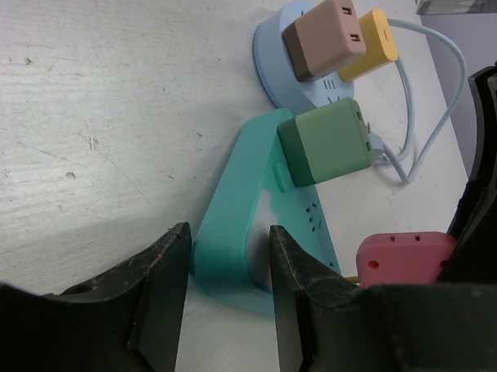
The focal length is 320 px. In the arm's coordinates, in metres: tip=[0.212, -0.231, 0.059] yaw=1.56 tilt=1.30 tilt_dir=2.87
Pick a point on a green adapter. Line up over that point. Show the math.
Green adapter: pixel (326, 145)
Spot straight below the gripper: (230, 232)
Gap right in the picture ≈ 0.047 m
Gap up in the picture ≈ 0.053 m
Picture right, in the arm's axes = (cos(yaw), sin(yaw)) = (cos(1.56), sin(1.56)) = (0.011, 1.000)
Picture up, in the arm's axes = (-sin(yaw), cos(yaw)) = (-1.000, 0.011)
Move = gap right · picture right + gap up · picture up = 0.047 · (0.011, 1.000) + 0.053 · (-1.000, 0.011) = (-0.052, 0.048) m
Target = tip + move = (0.212, -0.231) + (-0.052, 0.048) = (0.160, -0.183) m
Length of the move = √((-0.052)² + 0.048²) = 0.071 m
Lined up before the move (within 0.02 m)? 0.071 ≥ 0.02, so no
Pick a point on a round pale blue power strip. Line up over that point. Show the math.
Round pale blue power strip: pixel (273, 56)
Spot straight below the gripper: (230, 232)
Gap right in the picture ≈ 0.051 m
Gap up in the picture ≈ 0.143 m
Picture right, in the arm's axes = (cos(yaw), sin(yaw)) = (cos(1.56), sin(1.56)) = (0.011, 1.000)
Picture up, in the arm's axes = (-sin(yaw), cos(yaw)) = (-1.000, 0.011)
Move = gap right · picture right + gap up · picture up = 0.051 · (0.011, 1.000) + 0.143 · (-1.000, 0.011) = (-0.142, 0.053) m
Target = tip + move = (0.212, -0.231) + (-0.142, 0.053) = (0.070, -0.178) m
Length of the move = √((-0.142)² + 0.053²) = 0.152 m
Lined up before the move (within 0.02 m)? 0.152 ≥ 0.02, so no
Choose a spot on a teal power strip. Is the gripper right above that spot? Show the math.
Teal power strip: pixel (232, 210)
Spot straight below the gripper: (230, 232)
Gap right in the picture ≈ 0.000 m
Gap up in the picture ≈ 0.010 m
Picture right, in the arm's axes = (cos(yaw), sin(yaw)) = (cos(1.56), sin(1.56)) = (0.011, 1.000)
Picture up, in the arm's axes = (-sin(yaw), cos(yaw)) = (-1.000, 0.011)
Move = gap right · picture right + gap up · picture up = 0.000 · (0.011, 1.000) + 0.010 · (-1.000, 0.011) = (-0.010, 0.000) m
Target = tip + move = (0.212, -0.231) + (-0.010, 0.000) = (0.202, -0.231) m
Length of the move = √((-0.010)² + 0.000²) = 0.010 m
Lined up (within 0.02 m)? 0.010 < 0.02, so yes
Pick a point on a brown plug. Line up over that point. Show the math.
Brown plug: pixel (326, 34)
Spot straight below the gripper: (230, 232)
Gap right in the picture ≈ 0.058 m
Gap up in the picture ≈ 0.136 m
Picture right, in the arm's axes = (cos(yaw), sin(yaw)) = (cos(1.56), sin(1.56)) = (0.011, 1.000)
Picture up, in the arm's axes = (-sin(yaw), cos(yaw)) = (-1.000, 0.011)
Move = gap right · picture right + gap up · picture up = 0.058 · (0.011, 1.000) + 0.136 · (-1.000, 0.011) = (-0.135, 0.059) m
Target = tip + move = (0.212, -0.231) + (-0.135, 0.059) = (0.077, -0.172) m
Length of the move = √((-0.135)² + 0.059²) = 0.147 m
Lined up before the move (within 0.02 m)? 0.147 ≥ 0.02, so no
